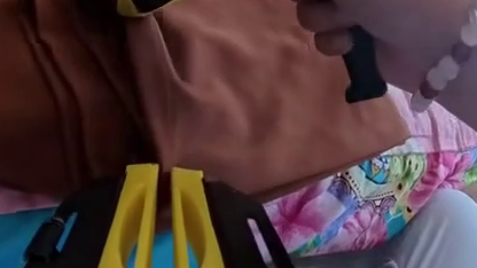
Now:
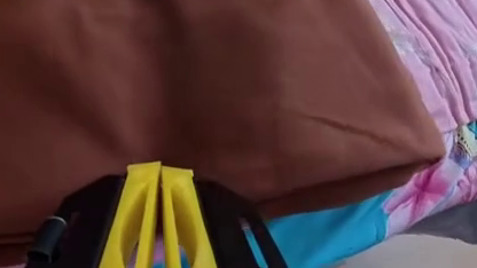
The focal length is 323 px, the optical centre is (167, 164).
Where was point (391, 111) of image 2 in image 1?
[227, 110]
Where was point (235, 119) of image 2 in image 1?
[38, 86]
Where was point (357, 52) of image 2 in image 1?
[203, 47]
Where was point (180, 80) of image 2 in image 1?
[3, 46]
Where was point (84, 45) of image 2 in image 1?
out of view
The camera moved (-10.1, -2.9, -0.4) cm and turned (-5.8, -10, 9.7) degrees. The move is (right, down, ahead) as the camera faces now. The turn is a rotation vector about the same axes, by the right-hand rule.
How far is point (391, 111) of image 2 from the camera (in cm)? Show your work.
In image 1: (227, 110)
Lens distortion: too large to triangulate
Estimated depth ≈ 21.1 cm
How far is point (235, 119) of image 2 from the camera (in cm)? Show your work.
In image 1: (38, 86)
Lens distortion: too large to triangulate
Estimated depth ≈ 20.5 cm
